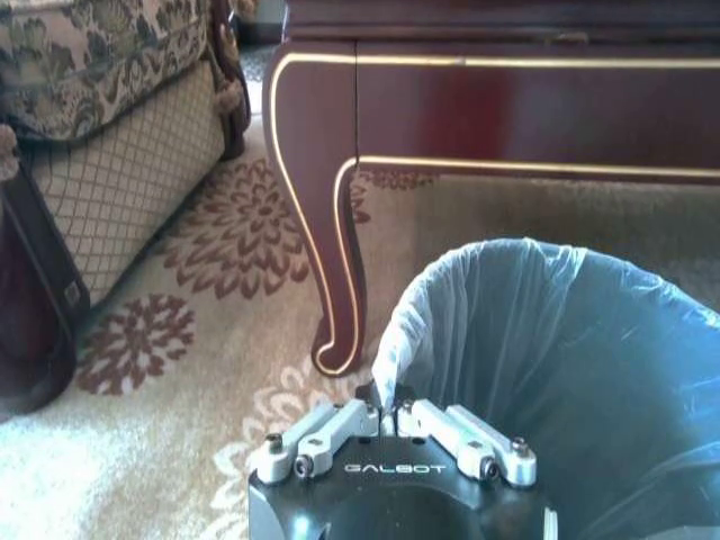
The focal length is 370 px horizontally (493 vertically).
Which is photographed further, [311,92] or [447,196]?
[447,196]

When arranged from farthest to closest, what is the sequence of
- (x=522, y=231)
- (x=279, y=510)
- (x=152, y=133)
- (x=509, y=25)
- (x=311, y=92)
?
(x=522, y=231) → (x=152, y=133) → (x=311, y=92) → (x=509, y=25) → (x=279, y=510)

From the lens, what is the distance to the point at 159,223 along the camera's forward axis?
3.018ft

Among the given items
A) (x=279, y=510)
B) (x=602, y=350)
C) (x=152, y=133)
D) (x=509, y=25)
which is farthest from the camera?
(x=152, y=133)

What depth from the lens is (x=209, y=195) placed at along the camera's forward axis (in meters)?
1.110

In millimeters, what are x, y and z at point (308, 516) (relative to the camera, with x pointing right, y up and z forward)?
(-18, -61, 120)

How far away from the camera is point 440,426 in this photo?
14.0 cm

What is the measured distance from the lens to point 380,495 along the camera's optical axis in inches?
4.75

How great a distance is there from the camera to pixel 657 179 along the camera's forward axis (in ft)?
1.501

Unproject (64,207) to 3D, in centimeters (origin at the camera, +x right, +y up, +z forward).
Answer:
(-53.2, 8.7, 64.7)

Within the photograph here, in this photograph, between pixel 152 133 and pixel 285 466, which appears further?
pixel 152 133

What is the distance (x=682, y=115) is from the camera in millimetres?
419

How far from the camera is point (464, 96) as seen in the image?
0.440 metres

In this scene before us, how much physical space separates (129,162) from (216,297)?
28.6 centimetres

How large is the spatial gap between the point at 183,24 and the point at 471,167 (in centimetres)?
77.0

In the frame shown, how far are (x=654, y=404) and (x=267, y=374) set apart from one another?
22.66 inches

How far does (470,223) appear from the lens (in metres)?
0.978

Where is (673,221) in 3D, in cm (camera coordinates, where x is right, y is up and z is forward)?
(82.4, 10.3, 96.3)

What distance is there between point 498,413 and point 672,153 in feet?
1.252

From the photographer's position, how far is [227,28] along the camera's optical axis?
44.65 inches

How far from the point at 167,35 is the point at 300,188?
549 mm

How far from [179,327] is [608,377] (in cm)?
74.9

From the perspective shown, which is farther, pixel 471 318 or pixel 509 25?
pixel 509 25
